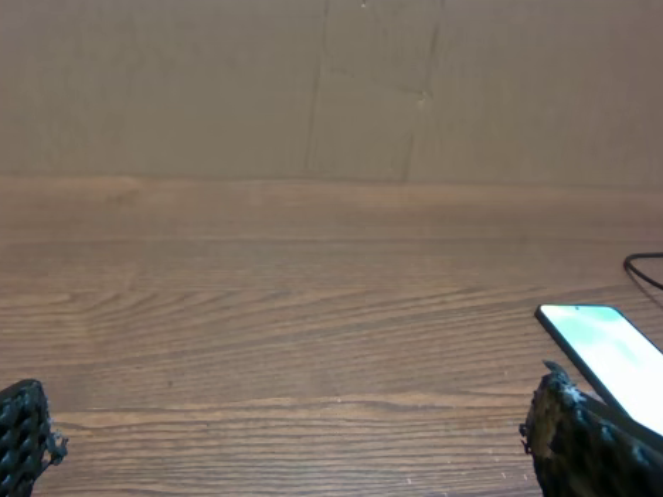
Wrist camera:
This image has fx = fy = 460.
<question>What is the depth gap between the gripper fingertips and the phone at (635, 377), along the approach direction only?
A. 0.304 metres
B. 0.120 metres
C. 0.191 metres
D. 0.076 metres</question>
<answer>C</answer>
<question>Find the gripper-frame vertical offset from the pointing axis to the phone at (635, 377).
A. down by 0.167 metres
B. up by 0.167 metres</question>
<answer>A</answer>
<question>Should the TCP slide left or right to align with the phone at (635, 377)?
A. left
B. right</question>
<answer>B</answer>
